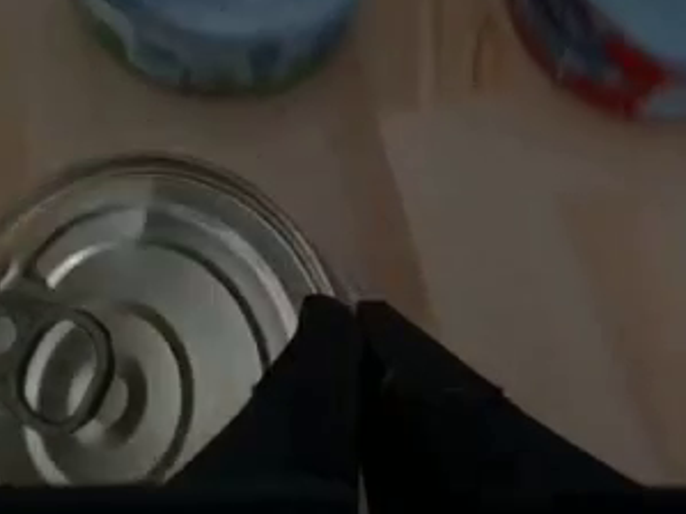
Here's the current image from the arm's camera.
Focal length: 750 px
The spot at pixel (643, 242) or the spot at pixel (28, 148), which one's closer?
spot at pixel (28, 148)
Let me know how far beyond the spot at pixel (147, 299) the spot at pixel (414, 69) sits along the viewing direction. Report lengths in cm.
5.6
From this vantage point, how far off is the spot at pixel (519, 99) in cm?
21.7
Which object lies further away from the lens, the spot at pixel (544, 453) or the spot at pixel (466, 356)?
spot at pixel (466, 356)
